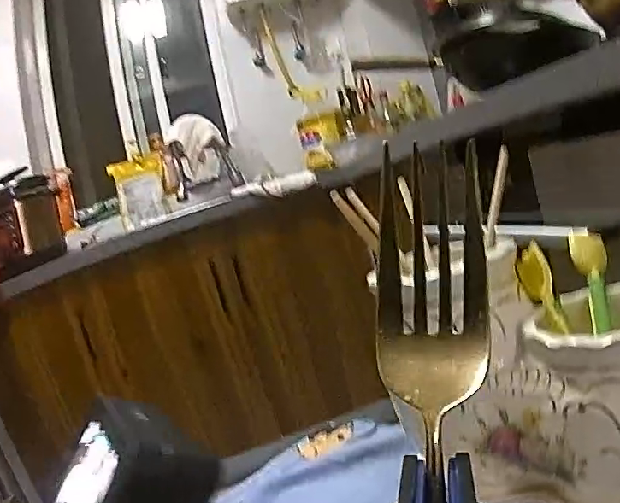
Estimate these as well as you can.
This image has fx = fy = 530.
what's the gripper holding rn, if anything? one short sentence It's holding a metal fork with the tines pointing up.
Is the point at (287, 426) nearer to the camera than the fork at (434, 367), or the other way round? The fork at (434, 367)
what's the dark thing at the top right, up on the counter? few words a black pan
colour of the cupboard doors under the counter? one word Brown
